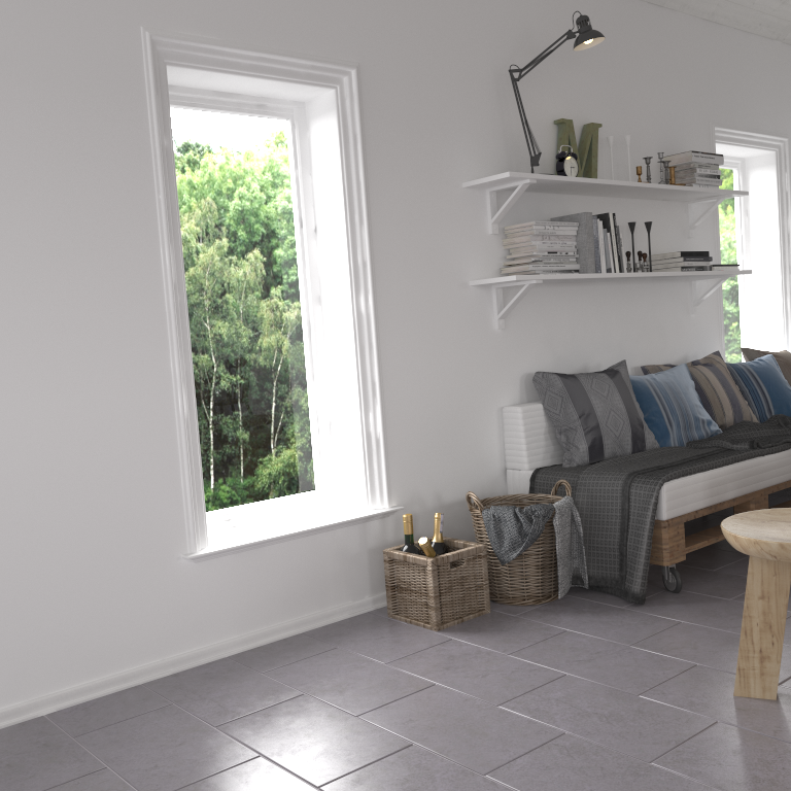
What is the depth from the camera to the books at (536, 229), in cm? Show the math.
Edges: (503, 229), (578, 227)
Actual span parallel to the image plane ≈ 32.6 cm
Span in pixels = √((578 - 503)² + (229 - 227)²) = 75 px
Focal length ≈ 910 px
Depth = focal length · actual span / span in pixels = 910 · 32.6 / 75 = 395.5 cm
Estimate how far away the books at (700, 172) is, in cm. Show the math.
Edges: (674, 172), (720, 171)
Actual span parallel to the image plane ≈ 23.6 cm
Span in pixels = √((720 - 674)² + (172 - 171)²) = 46 px
Depth = focal length · actual span / span in pixels = 910 · 23.6 / 46 = 466.9 cm
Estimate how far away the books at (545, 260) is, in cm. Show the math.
Edges: (505, 259), (576, 259)
Actual span parallel to the image plane ≈ 31.4 cm
Span in pixels = 576 - 505 = 71 px
Depth = focal length · actual span / span in pixels = 910 · 31.4 / 71 = 402.5 cm
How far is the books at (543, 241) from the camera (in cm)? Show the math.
Edges: (502, 242), (576, 239)
Actual span parallel to the image plane ≈ 32.3 cm
Span in pixels = √((576 - 502)² + (242 - 239)²) = 74 px
Depth = focal length · actual span / span in pixels = 910 · 32.3 / 74 = 397.2 cm
